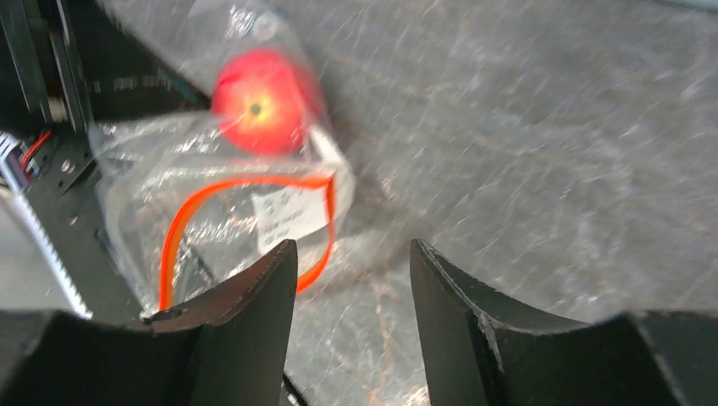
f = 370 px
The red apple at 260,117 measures 56 mm across.
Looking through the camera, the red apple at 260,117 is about 236 mm away.
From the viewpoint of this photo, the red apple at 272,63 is 237 mm away.
